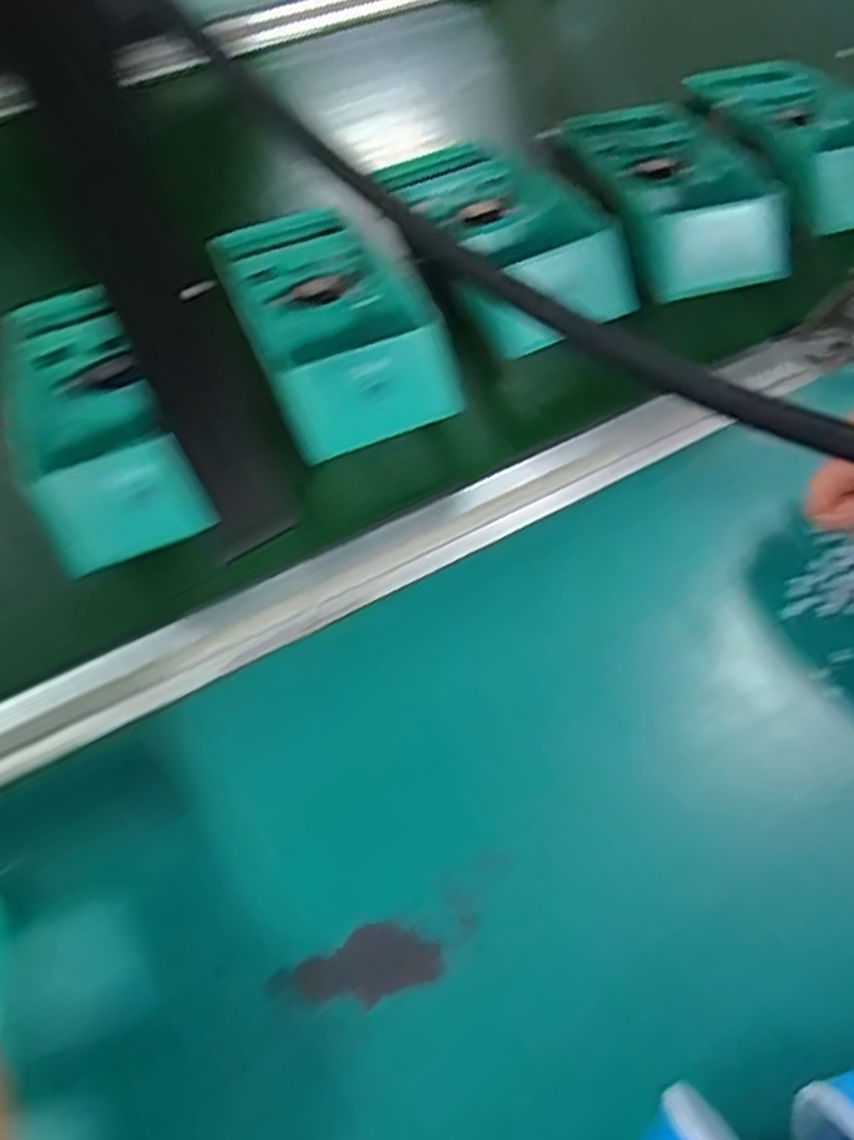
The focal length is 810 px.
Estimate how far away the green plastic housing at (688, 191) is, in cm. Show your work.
Edges: (630, 107), (743, 288)
Physical span ≈ 13.2 cm
Span in pixels = √((743 - 630)² + (288 - 107)²) = 213 px
Distance = focal length × physical span / span in pixels = 810 × 13.2 / 213 = 50.2 cm
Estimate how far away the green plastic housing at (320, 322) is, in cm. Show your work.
Edges: (291, 214), (395, 437)
Physical span ≈ 13.7 cm
Span in pixels = √((395 - 291)² + (437 - 214)²) = 246 px
Distance = focal length × physical span / span in pixels = 810 × 13.7 / 246 = 45.1 cm
